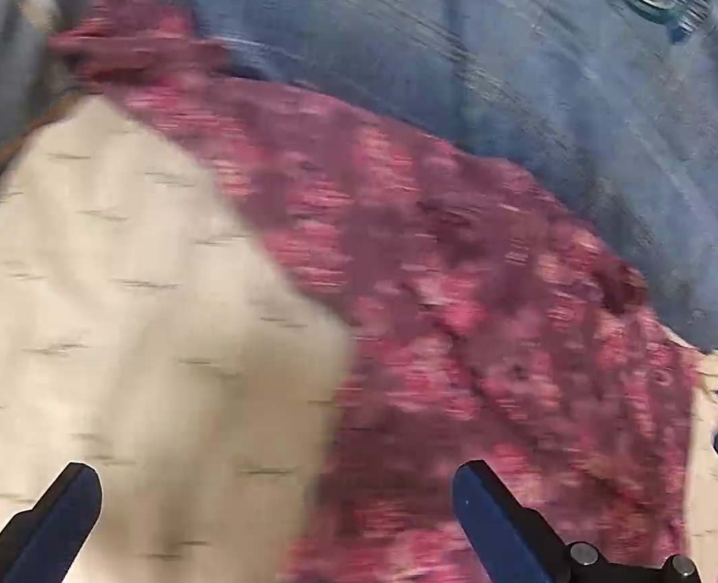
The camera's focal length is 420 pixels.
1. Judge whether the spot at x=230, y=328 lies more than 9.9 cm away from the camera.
Yes
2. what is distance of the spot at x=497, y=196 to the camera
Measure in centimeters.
27.6 cm
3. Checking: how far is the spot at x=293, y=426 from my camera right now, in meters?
0.166 m
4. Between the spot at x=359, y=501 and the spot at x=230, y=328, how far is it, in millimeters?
94 mm
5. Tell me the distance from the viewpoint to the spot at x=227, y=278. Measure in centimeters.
18.1 cm
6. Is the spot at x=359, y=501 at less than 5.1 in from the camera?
No
